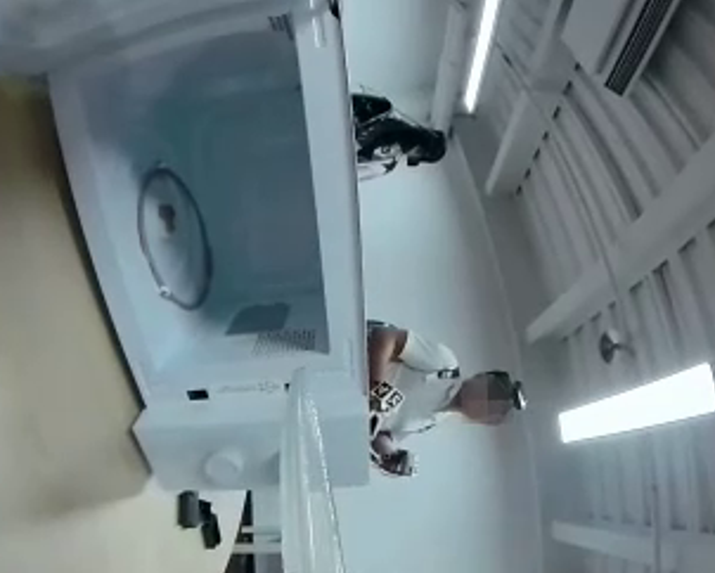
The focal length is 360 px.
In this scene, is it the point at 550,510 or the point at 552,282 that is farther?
the point at 552,282

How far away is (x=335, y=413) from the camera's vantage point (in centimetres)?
31.5

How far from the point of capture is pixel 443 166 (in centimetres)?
417.5

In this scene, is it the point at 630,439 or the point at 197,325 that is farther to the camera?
the point at 630,439

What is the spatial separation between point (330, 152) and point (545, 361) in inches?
133.31

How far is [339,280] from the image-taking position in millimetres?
310

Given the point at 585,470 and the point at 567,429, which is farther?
the point at 585,470

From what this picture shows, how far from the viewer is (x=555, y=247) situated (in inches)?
128.44

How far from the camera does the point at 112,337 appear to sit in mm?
325

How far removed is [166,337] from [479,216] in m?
3.869

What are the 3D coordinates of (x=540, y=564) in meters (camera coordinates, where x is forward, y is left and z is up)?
(2.260, -1.648, -2.161)

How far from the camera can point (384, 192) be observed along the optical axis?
13.055 feet

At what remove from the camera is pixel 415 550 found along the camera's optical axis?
7.682 ft

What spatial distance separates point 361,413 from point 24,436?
284 millimetres

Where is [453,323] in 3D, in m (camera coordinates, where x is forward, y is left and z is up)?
(3.283, -0.873, -0.309)

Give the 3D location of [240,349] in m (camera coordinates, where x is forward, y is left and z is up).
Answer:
(0.364, 0.124, -0.063)

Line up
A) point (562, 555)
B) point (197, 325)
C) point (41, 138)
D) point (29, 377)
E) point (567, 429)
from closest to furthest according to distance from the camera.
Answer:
point (29, 377), point (41, 138), point (197, 325), point (567, 429), point (562, 555)

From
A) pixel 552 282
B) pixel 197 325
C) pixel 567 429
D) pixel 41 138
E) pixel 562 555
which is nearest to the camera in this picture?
pixel 41 138

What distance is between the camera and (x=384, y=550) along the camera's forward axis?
234.3 centimetres

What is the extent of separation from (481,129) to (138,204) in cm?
478.5

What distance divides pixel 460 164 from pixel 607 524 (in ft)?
12.359

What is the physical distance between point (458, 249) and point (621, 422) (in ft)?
7.688

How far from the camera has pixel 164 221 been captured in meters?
0.409
